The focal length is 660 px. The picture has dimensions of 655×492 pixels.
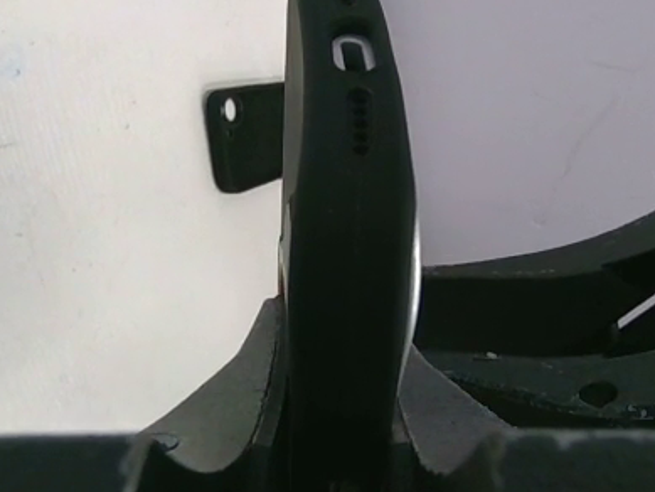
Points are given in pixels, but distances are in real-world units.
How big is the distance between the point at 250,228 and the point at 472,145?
0.372 meters

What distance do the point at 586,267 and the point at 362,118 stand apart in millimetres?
151

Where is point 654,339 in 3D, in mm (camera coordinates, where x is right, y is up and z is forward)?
(99, -28, 198)

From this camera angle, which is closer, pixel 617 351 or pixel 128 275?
pixel 617 351

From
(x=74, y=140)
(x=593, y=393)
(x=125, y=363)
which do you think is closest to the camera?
(x=593, y=393)

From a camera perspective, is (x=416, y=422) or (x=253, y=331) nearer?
(x=416, y=422)

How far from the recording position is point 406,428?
0.079 metres

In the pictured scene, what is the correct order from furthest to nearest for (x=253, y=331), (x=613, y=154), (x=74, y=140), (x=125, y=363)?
(x=613, y=154)
(x=125, y=363)
(x=74, y=140)
(x=253, y=331)

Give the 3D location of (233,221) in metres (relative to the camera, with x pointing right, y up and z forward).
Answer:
(-0.070, 0.018, 0.495)

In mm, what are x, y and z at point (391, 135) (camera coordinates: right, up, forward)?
(7, 12, 73)

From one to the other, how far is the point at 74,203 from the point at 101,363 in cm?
9.1

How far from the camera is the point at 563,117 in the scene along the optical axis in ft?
2.410

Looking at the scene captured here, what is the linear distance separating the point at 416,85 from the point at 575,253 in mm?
600

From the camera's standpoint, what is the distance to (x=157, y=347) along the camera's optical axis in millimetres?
417

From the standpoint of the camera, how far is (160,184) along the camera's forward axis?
16.55 inches

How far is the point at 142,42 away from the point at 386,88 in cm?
36.4

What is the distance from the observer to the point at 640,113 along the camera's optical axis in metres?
0.703

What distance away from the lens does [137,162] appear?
40.1cm

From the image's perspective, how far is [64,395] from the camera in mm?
350

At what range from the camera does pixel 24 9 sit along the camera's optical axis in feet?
1.070

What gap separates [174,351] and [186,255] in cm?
6.3

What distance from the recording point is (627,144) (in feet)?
2.368

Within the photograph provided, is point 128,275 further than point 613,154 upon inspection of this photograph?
No
